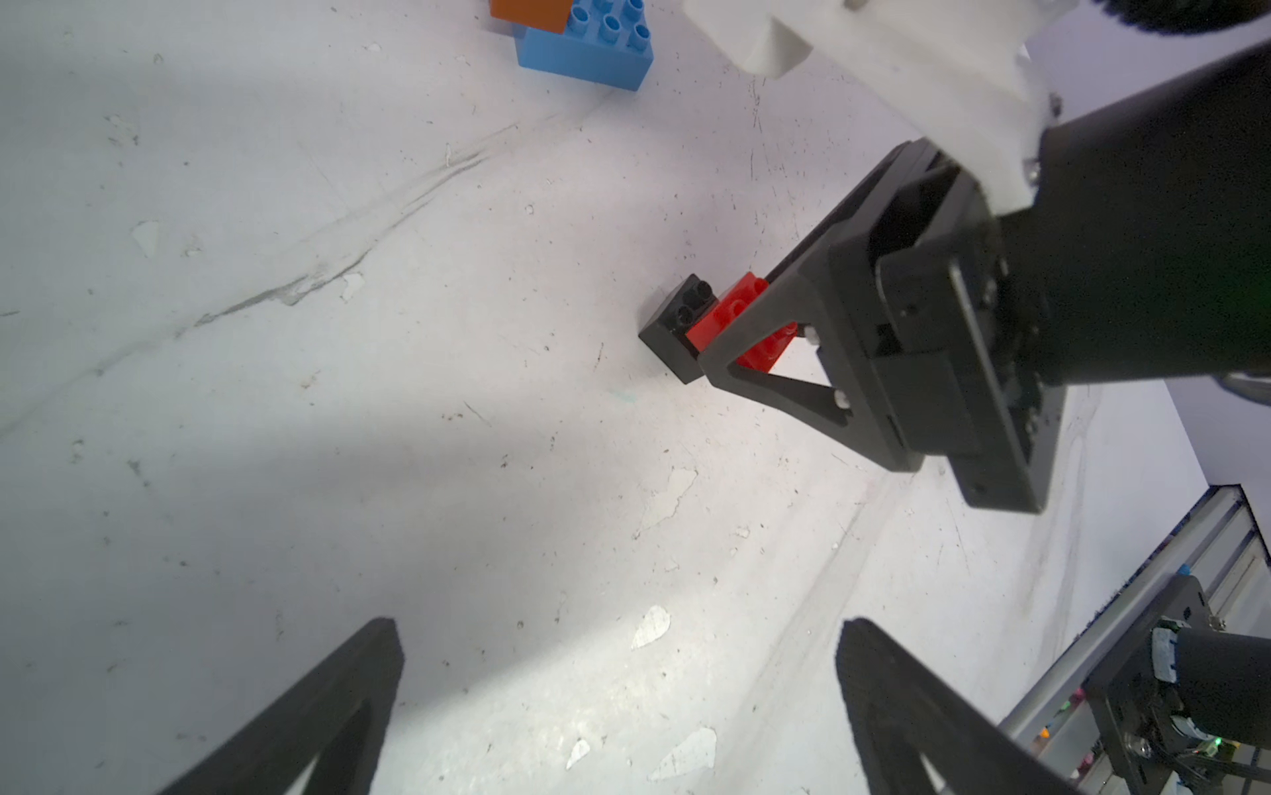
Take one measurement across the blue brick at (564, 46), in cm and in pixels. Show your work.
Actual size ≈ 6.4 cm
Opposite edges: (516, 46), (651, 46)
Apparent size = 651 − 516 = 135 px
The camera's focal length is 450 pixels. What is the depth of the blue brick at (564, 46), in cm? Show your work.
Depth = focal length × actual size ÷ apparent size = 450 × 6.4 ÷ 135 = 21.3 cm
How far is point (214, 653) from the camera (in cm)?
12.3
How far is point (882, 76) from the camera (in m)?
0.09
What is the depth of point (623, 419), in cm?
19.0
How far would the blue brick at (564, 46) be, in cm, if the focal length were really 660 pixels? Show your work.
Depth = focal length × actual size ÷ apparent size = 660 × 6.4 ÷ 135 = 31.3 cm
